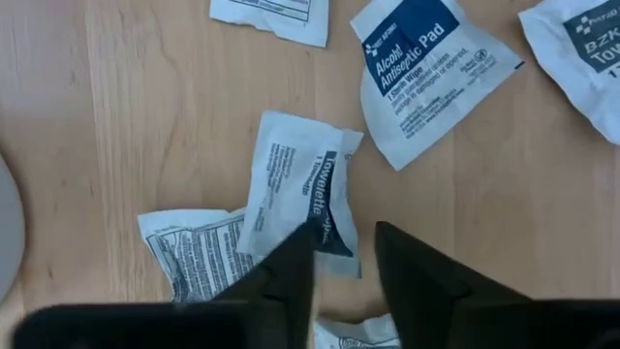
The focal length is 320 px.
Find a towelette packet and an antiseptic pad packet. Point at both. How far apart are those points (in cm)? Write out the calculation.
Towelette packet: pixel (301, 189), depth ~ 11.2 cm
Antiseptic pad packet: pixel (425, 72), depth ~ 10.0 cm
Difference across the image ~ 5.5 cm
Depth difference = 11.2 - 10.0 = 1.2 cm
Straight-line distance = sqrt(difference across the image**2 + depth difference**2) = sqrt(5.5**2 + 1.2**2) = 5.6 cm
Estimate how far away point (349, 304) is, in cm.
11.5
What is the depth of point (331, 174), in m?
0.109
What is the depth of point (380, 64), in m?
0.102
